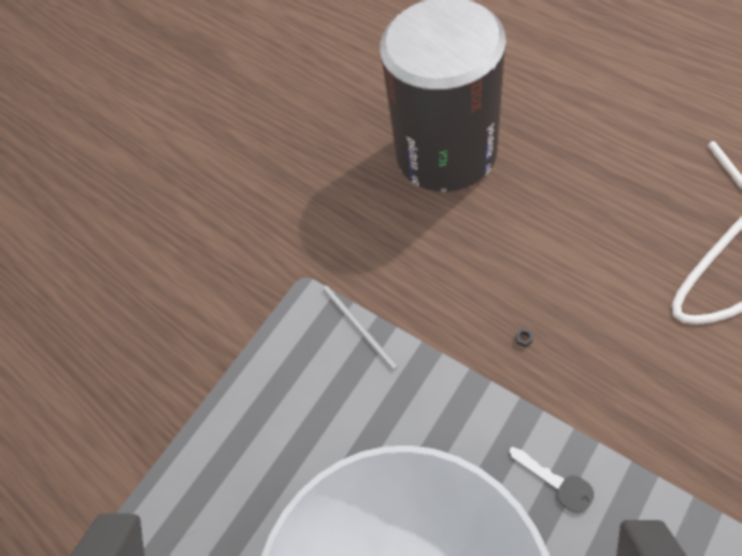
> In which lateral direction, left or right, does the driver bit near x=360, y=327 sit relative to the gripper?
left
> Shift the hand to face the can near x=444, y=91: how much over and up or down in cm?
3.6 to the right, 8.5 up
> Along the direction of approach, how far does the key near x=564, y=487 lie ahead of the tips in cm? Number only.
21.0
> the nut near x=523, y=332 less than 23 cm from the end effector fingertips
No.
